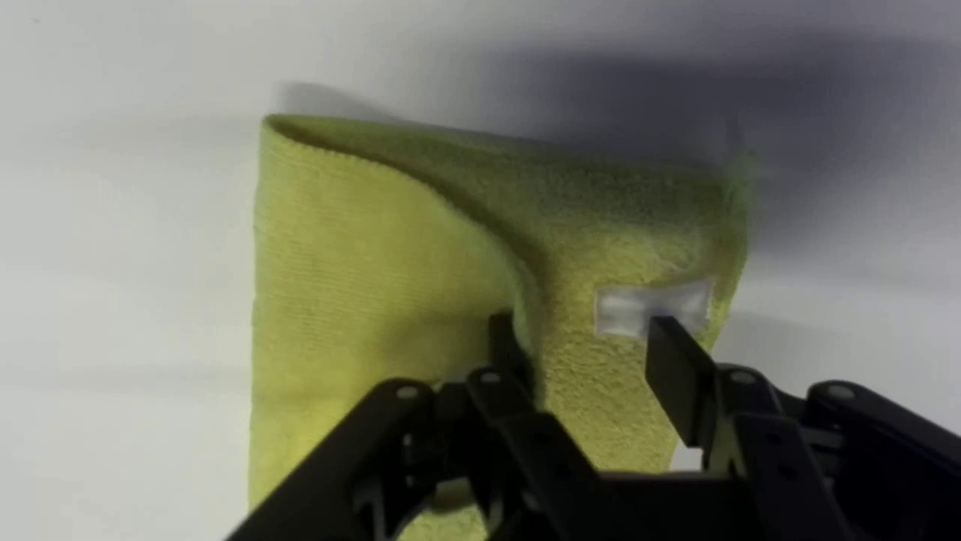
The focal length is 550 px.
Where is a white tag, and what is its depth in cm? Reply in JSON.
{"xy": [628, 305], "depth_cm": 17.2}
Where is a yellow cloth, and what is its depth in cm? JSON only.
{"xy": [432, 228], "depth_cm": 16.5}
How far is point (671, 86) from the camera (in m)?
0.152
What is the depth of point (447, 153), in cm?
16.0
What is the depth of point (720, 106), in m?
0.154
